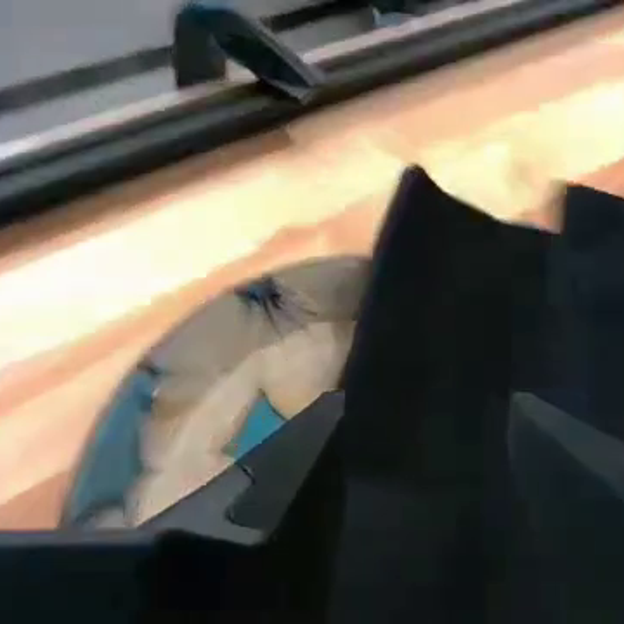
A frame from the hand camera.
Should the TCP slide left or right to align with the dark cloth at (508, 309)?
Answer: Relative to my fingers, the dark cloth is on my right.
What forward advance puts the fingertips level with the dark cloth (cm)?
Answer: The dark cloth lies ahead of the gripper tips, along the gripper axis, by 15.0 cm.
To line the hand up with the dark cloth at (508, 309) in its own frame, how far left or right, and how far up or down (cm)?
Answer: To line the gripper up with the dark cloth at (508, 309) in its own frame, it should move 5.0 cm to the right and 3.0 cm down.
